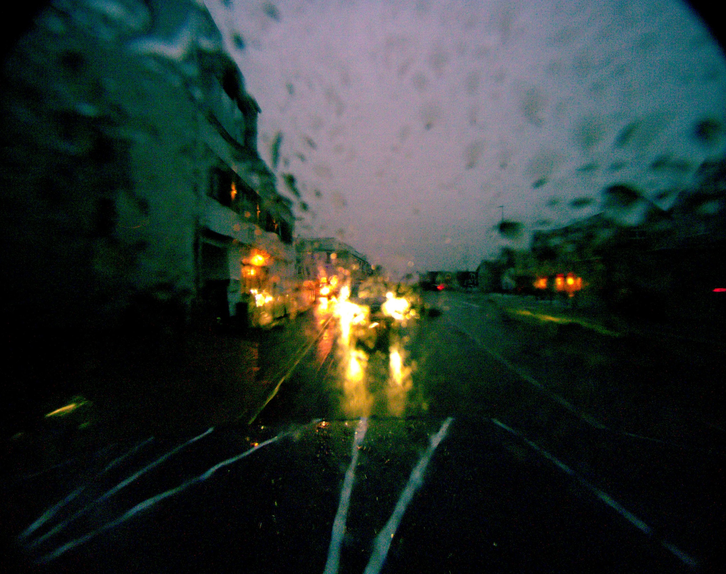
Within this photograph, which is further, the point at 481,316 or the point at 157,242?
the point at 481,316

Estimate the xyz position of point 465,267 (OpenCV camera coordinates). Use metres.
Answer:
(19.35, -4.28, 48.89)

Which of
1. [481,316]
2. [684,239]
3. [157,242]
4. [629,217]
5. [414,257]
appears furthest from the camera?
[629,217]

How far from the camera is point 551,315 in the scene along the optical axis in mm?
10899

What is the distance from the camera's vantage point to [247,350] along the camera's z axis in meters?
6.64

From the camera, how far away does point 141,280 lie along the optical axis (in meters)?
7.54

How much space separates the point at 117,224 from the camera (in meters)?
7.68

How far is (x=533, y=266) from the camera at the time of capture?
49.0 m

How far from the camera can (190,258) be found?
7.88 metres

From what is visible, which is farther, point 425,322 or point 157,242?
point 425,322

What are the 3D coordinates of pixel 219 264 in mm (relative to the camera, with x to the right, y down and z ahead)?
(-5826, -999, 10232)

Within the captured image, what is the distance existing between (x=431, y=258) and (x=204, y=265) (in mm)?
10303

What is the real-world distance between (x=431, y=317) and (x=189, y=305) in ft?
33.0

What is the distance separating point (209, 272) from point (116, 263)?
2.82 meters

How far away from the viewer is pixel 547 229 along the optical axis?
50.1m

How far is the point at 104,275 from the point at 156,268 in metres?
1.70

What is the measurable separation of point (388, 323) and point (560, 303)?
426 inches

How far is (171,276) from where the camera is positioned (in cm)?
761

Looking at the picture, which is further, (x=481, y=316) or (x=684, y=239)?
(x=684, y=239)

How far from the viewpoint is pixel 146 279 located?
25.2ft

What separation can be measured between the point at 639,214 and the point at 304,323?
44.3 meters

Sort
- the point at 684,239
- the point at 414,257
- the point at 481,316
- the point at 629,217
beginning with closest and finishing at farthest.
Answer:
the point at 481,316
the point at 414,257
the point at 684,239
the point at 629,217

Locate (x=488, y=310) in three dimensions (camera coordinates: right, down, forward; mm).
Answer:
(7060, 1200, 14533)
